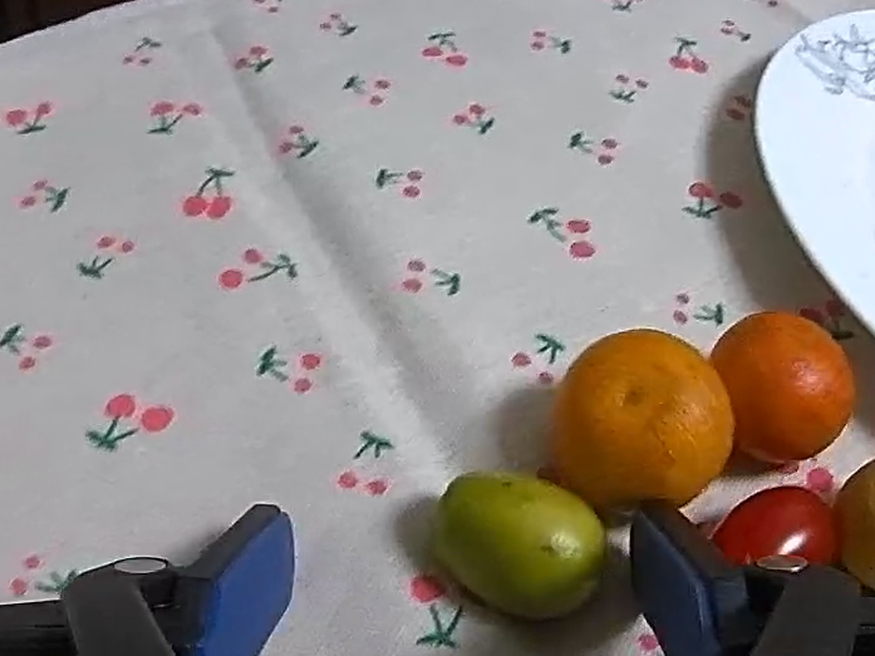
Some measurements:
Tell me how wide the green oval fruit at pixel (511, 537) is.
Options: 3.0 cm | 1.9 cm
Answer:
3.0 cm
